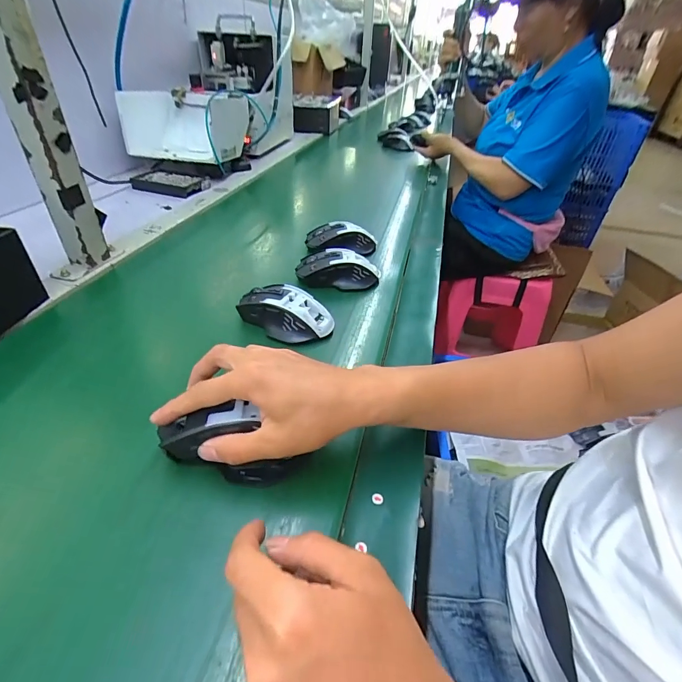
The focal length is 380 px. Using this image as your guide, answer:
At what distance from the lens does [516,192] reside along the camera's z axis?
999 mm

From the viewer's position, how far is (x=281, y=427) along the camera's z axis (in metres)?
0.262

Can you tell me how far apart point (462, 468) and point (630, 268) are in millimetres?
1589

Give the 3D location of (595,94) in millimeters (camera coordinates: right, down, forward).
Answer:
(556, -537, 839)

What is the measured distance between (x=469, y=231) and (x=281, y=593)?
1.100 m

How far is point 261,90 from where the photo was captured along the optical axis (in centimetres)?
102.1

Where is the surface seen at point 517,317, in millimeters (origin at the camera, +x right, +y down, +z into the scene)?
(728, -97, 1589)

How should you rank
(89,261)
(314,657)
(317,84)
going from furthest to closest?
1. (317,84)
2. (89,261)
3. (314,657)

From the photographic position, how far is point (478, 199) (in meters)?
1.103

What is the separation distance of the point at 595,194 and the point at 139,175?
2.029m

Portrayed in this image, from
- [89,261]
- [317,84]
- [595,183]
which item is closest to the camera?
[89,261]

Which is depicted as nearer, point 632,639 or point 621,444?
point 632,639

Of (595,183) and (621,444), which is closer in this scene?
(621,444)

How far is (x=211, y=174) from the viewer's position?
0.896 m

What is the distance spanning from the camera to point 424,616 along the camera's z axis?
0.379m

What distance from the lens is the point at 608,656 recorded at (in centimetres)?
28.6

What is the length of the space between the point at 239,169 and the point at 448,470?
32.85 inches

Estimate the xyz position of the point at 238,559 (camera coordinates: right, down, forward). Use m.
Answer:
(-0.051, 0.110, 0.194)

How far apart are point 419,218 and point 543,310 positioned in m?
0.684

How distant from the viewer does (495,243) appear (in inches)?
43.11

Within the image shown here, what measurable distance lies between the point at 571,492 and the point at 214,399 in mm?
357

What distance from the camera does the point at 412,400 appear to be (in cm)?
28.3

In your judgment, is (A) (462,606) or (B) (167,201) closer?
(A) (462,606)
